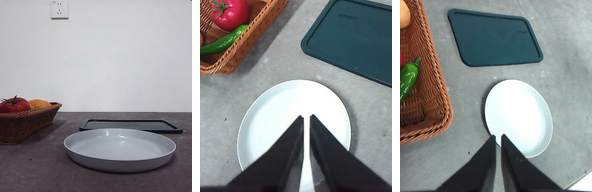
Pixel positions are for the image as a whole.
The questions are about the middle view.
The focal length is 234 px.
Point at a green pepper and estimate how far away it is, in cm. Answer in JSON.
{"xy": [213, 45], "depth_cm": 49.0}
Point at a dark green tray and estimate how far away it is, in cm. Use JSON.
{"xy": [387, 46], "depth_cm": 42.3}
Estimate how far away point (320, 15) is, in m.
0.50
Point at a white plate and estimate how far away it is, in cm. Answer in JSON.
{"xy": [276, 120], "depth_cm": 40.1}
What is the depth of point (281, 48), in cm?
49.0
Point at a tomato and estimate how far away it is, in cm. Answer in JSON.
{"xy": [231, 11], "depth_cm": 49.0}
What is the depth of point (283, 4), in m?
0.53
